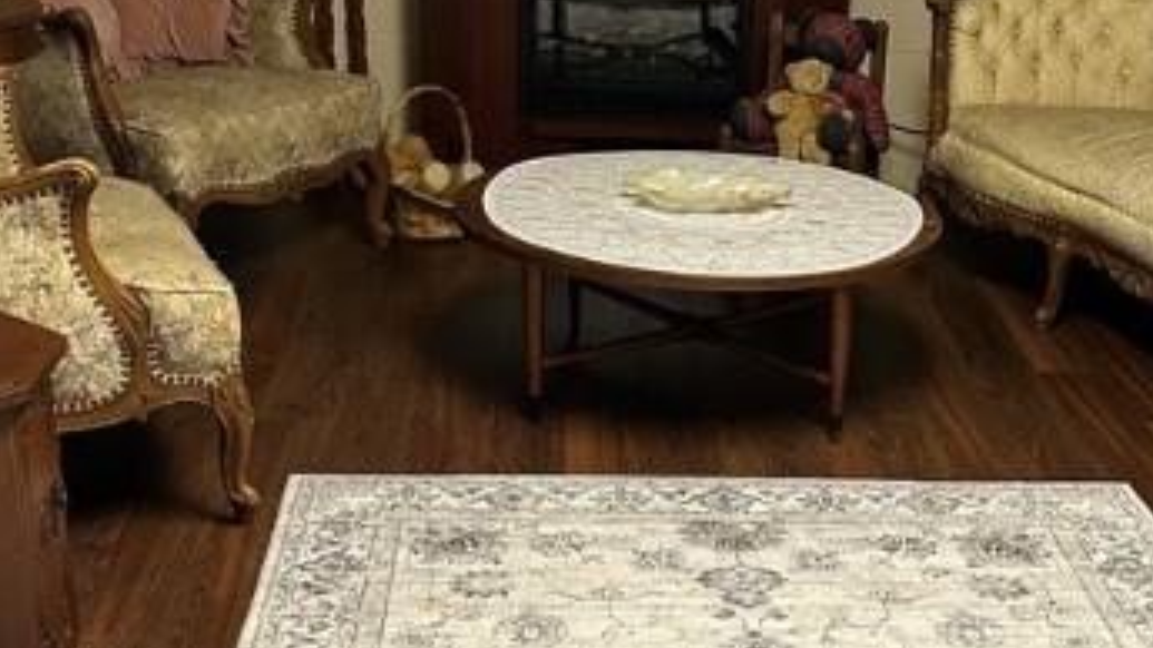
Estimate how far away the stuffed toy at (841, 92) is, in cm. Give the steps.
Edge pixels: (841, 12), (841, 165)
True span ≈ 40.9 cm
Span in pixels = 165 − 12 = 153 px
Focal length ≈ 1850 px
Depth = focal length × true span / span in pixels = 1850 × 40.9 / 153 = 494.5 cm
